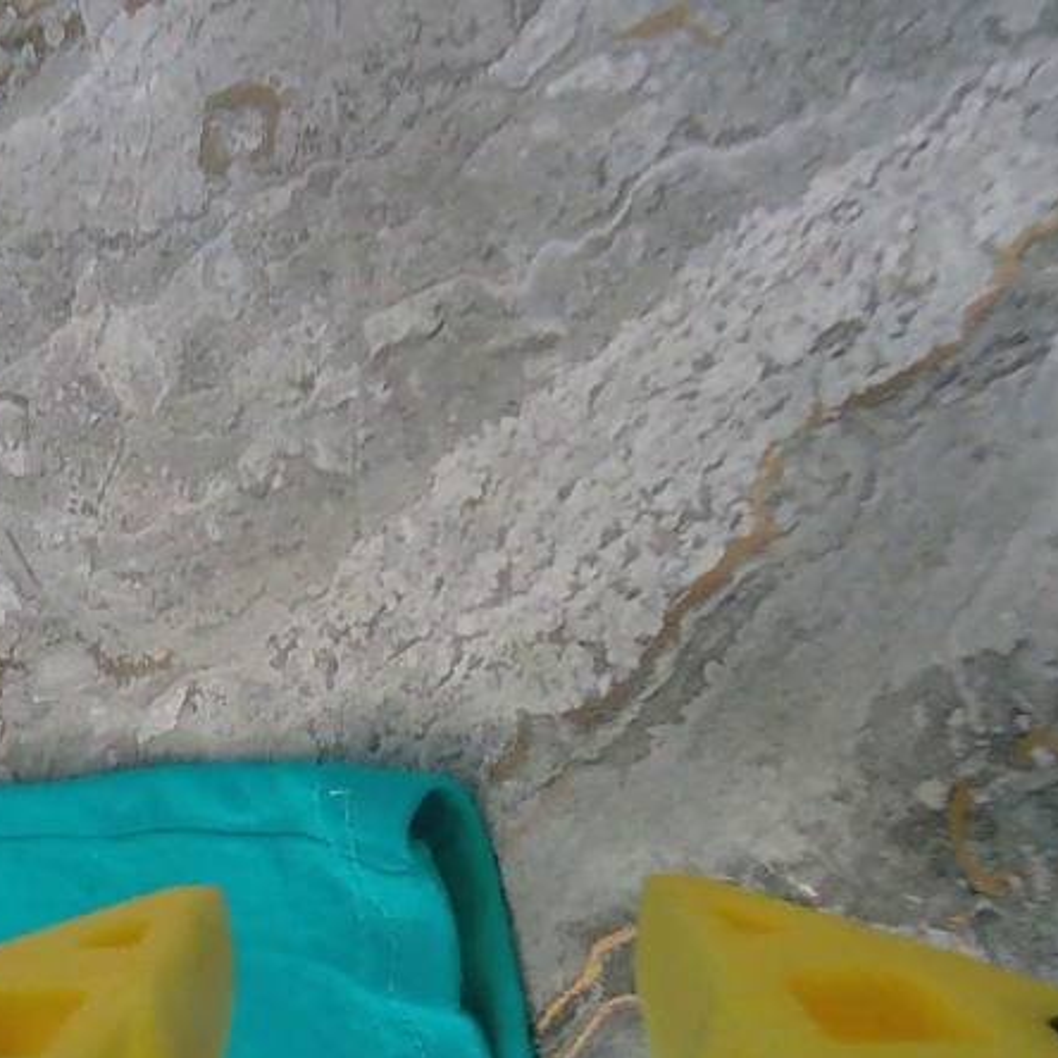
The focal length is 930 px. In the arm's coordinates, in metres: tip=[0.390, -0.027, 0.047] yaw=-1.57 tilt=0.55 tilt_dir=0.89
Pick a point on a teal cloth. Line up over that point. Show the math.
Teal cloth: at (382, 1011)
Going straight down, the gripper lands at: (538, 818)
Error right in the picture ~ -0.022 m
Error up in the picture ~ -0.030 m
Picture right, in the arm's axes = (cos(yaw), sin(yaw)) = (cos(-1.57), sin(-1.57)) = (0.001, -1.000)
Picture up, in the arm's axes = (-sin(yaw), cos(yaw)) = (1.000, 0.001)
Move = error right * picture right + error up * picture up = -0.022 * (0.001, -1.000) + (-0.030) * (1.000, 0.001) = (-0.030, 0.022) m
Goal = tip + move = (0.390, -0.027) + (-0.030, 0.022) = (0.360, -0.005) m
Distance to move = sqrt((-0.030)**2 + 0.022**2) = 0.037 m
Already lined up (within 0.02 m)? 0.037 >= 0.02, so no
